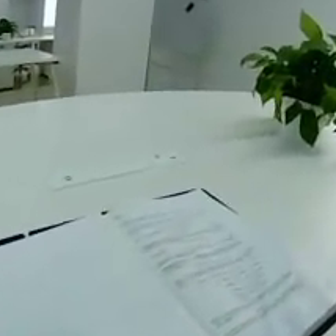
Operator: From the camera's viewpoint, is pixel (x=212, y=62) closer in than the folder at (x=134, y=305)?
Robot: no
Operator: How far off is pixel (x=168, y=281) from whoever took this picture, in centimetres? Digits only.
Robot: 35.1
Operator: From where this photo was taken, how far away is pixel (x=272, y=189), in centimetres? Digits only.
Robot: 62.2
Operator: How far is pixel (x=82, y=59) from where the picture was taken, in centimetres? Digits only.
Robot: 274.6
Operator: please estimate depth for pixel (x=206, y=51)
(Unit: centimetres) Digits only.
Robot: 324.1
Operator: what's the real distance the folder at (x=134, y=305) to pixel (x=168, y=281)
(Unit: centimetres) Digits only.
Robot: 5.2
